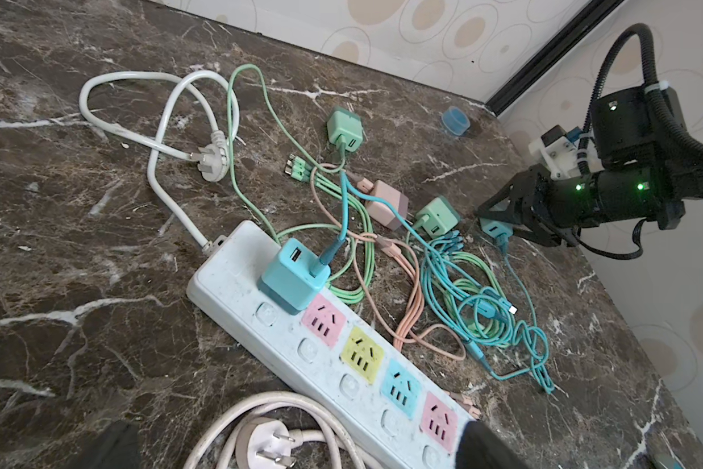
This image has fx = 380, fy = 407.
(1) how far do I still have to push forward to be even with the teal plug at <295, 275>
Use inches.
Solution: 6.5 in
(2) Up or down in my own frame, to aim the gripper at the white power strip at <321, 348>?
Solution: Down
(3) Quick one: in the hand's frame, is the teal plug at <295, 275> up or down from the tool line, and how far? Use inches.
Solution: 2.4 in down
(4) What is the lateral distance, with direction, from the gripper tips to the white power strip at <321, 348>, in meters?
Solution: 0.023 m to the right
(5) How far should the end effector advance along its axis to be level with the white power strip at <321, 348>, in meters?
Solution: 0.167 m
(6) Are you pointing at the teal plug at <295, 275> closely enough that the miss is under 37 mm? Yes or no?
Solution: No
